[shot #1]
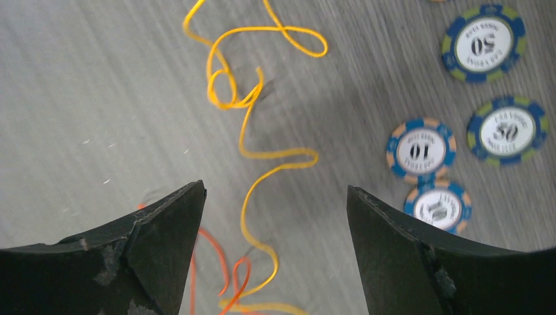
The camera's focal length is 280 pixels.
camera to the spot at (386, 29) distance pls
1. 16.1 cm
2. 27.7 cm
1. 16.1 cm
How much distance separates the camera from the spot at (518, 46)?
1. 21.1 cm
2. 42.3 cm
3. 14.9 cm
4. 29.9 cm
3. 14.9 cm
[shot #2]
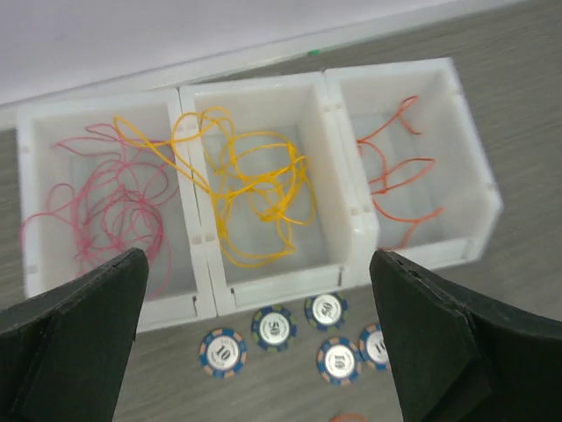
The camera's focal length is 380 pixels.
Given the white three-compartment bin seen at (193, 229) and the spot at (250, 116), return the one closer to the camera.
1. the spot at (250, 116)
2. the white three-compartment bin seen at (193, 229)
2. the white three-compartment bin seen at (193, 229)
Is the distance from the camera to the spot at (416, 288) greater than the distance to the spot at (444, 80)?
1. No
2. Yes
1. No
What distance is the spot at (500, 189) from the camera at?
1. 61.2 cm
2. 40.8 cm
2. 40.8 cm
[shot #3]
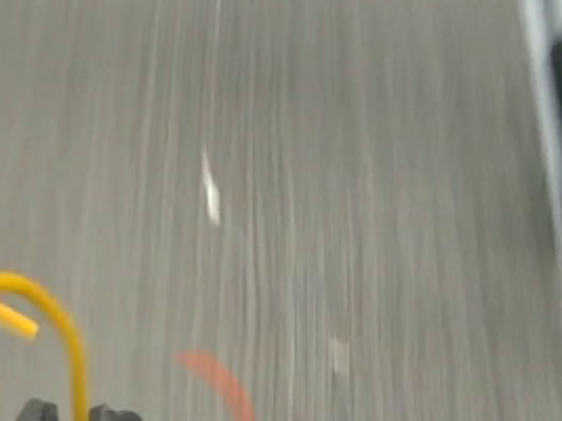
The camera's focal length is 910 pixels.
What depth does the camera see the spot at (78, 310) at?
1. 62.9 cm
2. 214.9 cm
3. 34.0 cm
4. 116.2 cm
3. 34.0 cm
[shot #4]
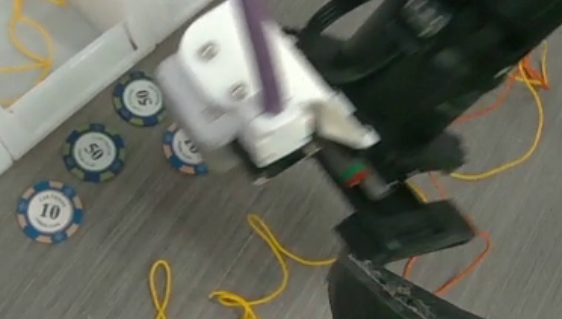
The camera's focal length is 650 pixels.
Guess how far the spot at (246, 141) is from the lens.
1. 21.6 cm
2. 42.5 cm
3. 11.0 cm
1. 21.6 cm
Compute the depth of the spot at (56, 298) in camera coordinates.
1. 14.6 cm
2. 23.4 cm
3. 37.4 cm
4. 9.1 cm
3. 37.4 cm
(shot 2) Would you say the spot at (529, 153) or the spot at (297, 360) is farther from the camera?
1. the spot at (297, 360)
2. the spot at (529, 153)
2. the spot at (529, 153)
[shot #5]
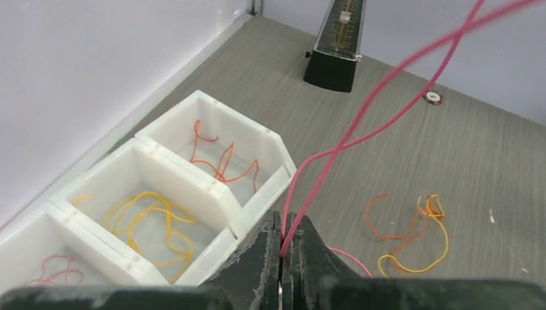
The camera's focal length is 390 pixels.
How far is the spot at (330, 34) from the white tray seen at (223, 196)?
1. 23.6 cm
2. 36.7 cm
2. 36.7 cm
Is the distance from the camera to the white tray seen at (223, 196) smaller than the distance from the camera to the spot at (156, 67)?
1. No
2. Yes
2. Yes
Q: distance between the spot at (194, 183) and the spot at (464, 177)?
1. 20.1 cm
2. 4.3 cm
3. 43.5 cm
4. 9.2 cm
3. 43.5 cm
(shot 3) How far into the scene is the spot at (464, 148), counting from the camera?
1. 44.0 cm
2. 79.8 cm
1. 44.0 cm
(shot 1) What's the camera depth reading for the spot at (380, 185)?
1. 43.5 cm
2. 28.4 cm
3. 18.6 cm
3. 18.6 cm
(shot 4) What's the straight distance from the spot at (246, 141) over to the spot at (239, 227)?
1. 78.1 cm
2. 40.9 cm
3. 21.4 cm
3. 21.4 cm
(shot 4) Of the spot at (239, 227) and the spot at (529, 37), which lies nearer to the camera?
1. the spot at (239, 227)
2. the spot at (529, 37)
2. the spot at (529, 37)
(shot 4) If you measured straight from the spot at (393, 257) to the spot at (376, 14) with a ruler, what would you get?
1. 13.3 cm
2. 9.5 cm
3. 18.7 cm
2. 9.5 cm
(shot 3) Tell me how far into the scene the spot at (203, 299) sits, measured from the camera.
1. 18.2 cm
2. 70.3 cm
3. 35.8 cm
3. 35.8 cm
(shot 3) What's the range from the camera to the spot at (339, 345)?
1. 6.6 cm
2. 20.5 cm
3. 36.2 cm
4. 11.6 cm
3. 36.2 cm
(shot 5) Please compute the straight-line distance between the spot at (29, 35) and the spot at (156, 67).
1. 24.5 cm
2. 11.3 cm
1. 24.5 cm
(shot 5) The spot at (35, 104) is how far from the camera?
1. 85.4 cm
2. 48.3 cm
2. 48.3 cm
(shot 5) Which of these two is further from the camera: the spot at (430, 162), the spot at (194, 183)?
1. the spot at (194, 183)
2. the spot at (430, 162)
2. the spot at (430, 162)
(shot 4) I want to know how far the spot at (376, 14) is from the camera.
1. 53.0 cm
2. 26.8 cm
2. 26.8 cm
